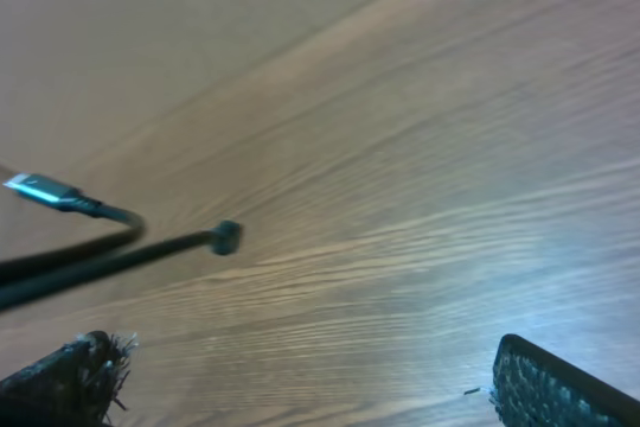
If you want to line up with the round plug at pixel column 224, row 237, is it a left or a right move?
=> left
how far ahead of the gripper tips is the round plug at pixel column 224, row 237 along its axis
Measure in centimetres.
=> 38.9
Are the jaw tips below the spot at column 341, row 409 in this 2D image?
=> no
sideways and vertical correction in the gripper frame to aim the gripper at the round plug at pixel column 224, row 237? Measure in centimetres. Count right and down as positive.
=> [-12.2, 17.8]
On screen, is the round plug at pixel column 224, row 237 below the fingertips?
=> no
